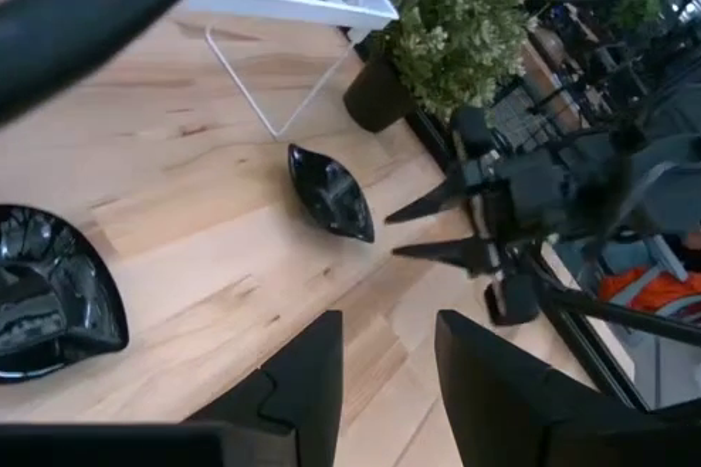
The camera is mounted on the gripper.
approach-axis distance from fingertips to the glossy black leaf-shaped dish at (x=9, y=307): 10 centimeters
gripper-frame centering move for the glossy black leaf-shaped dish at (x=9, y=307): left by 17 centimeters, down by 4 centimeters
